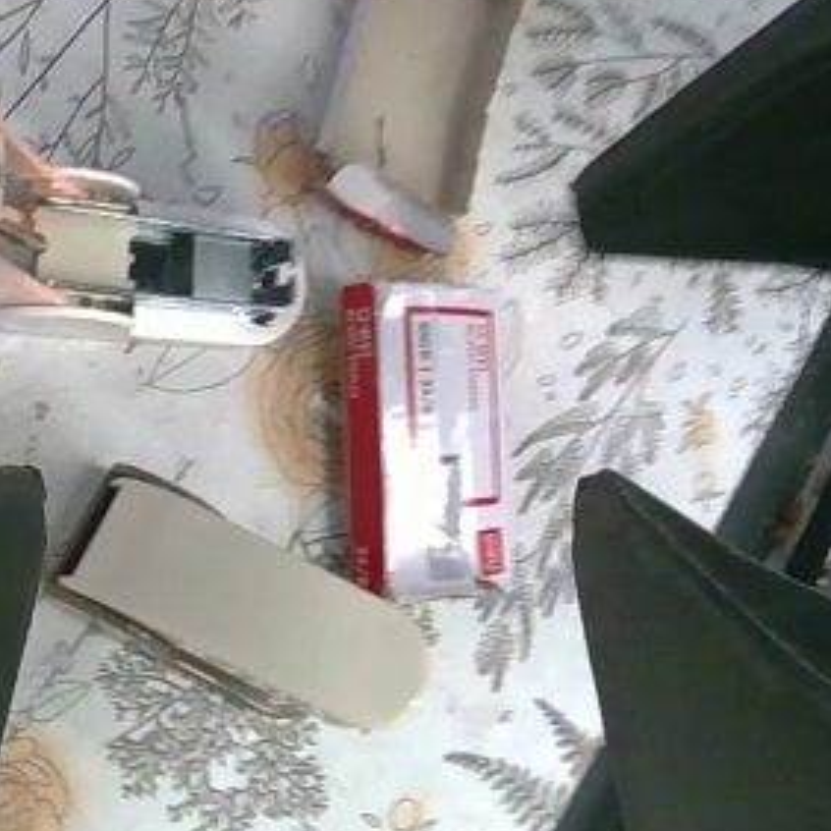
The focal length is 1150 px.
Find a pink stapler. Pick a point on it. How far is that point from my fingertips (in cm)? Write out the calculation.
Where the fingertips would meet: at (301, 492), depth ≈ 14.9 cm
Pink stapler: at (60, 251), depth ≈ 20.4 cm
Forward = object depth - fingertip depth = 20.4 - 14.9 = 5.5 cm
Right of the fingertips ≈ -4.4 cm
Down from the fingertips ≈ -3.6 cm
Total distance = √(forward² + right² + down²) = √(5.5² + (-4.4)² + (-3.6)²) = 7.9 cm
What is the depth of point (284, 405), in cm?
24.6
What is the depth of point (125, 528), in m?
0.20
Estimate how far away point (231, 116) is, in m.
0.25
